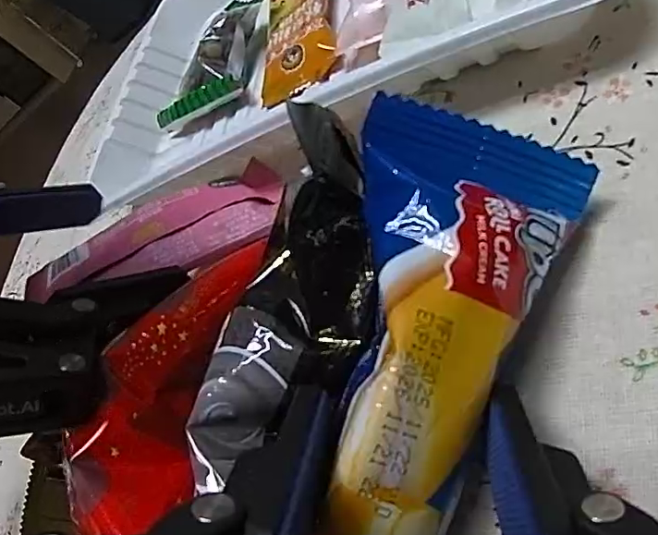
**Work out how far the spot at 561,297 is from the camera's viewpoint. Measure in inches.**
About 5.2 inches

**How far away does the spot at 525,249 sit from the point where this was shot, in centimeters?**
About 11.5 centimeters

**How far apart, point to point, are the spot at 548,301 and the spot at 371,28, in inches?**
About 5.7 inches

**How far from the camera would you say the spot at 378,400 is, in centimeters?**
About 10.3 centimeters

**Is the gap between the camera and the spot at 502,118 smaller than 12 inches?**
Yes

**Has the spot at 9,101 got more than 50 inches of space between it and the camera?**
Yes

